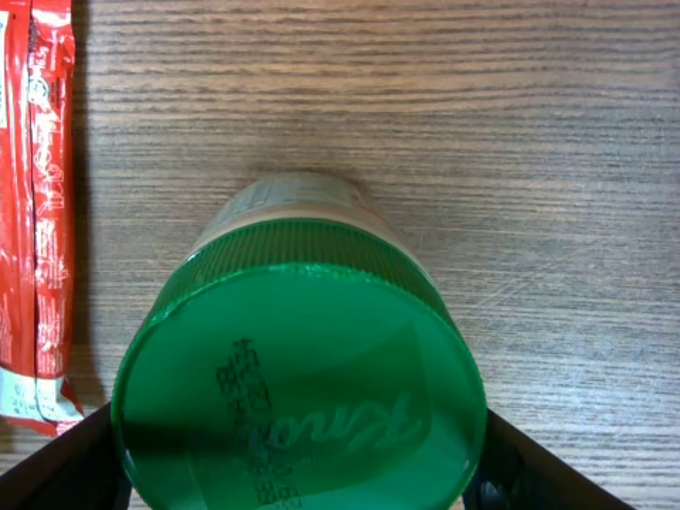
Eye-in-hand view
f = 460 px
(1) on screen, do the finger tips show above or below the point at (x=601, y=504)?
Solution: In the picture, the finger tips are above the point at (x=601, y=504).
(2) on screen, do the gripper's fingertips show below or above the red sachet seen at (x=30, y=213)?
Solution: In the image, the gripper's fingertips are below the red sachet seen at (x=30, y=213).
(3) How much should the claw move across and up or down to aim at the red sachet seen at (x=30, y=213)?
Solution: The lateral and vertical move bringing the gripper in line with the red sachet seen at (x=30, y=213) is 0.085 m left and 0.023 m up.
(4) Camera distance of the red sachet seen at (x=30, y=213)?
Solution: The scene depth at the red sachet seen at (x=30, y=213) is 0.145 m.
